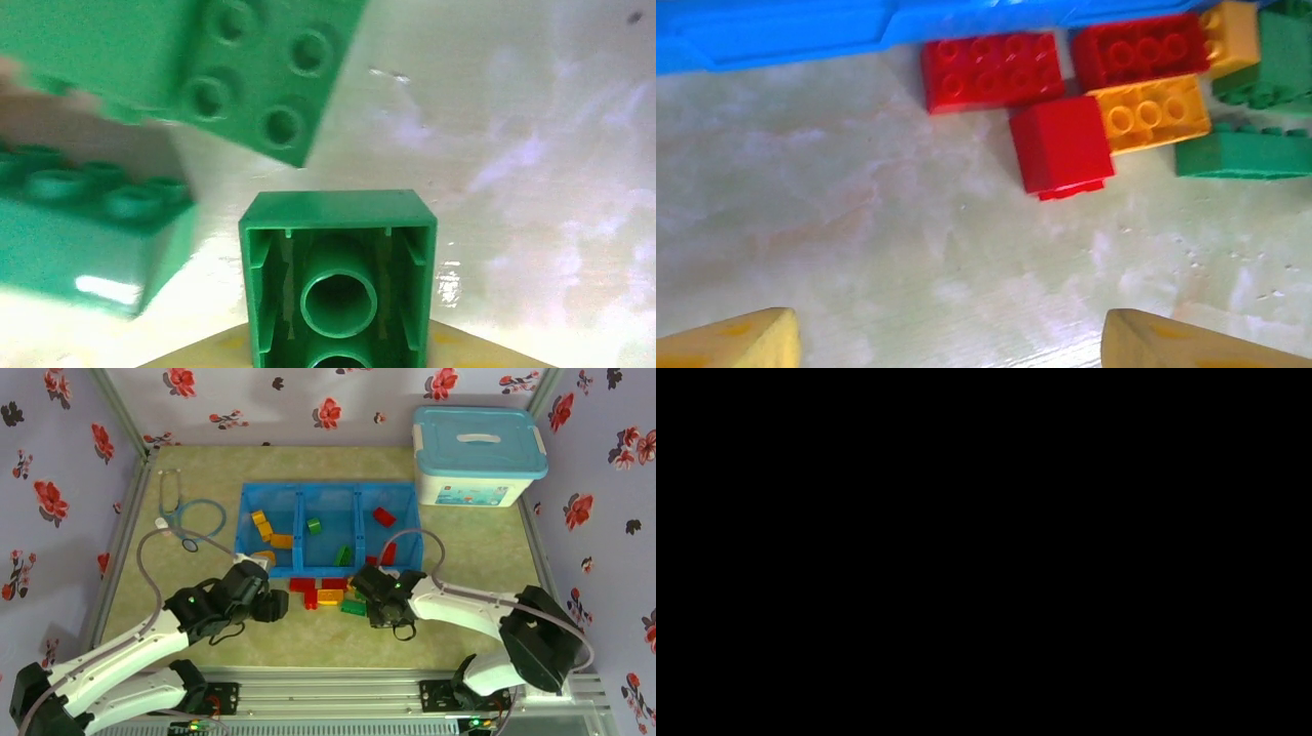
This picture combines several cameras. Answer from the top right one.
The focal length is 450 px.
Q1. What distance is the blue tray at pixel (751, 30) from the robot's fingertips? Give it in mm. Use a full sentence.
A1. Measured from the fingertips, the blue tray at pixel (751, 30) is 119mm away.

